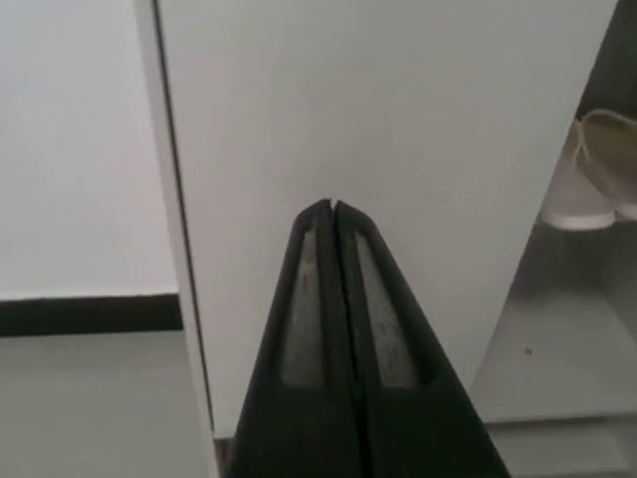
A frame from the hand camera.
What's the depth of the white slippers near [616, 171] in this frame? About 19.9 inches.
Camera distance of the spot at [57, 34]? About 20.4 inches.
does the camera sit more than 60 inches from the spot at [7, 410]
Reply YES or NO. NO.
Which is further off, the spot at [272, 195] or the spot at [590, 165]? The spot at [590, 165].
